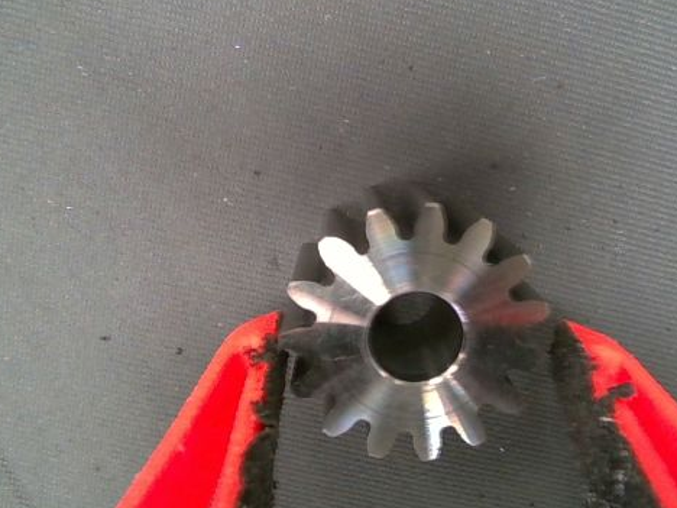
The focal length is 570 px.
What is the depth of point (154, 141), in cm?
10.2
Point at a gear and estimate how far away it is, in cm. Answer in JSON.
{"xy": [410, 343], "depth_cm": 8.8}
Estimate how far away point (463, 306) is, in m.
0.084
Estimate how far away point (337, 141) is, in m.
0.104
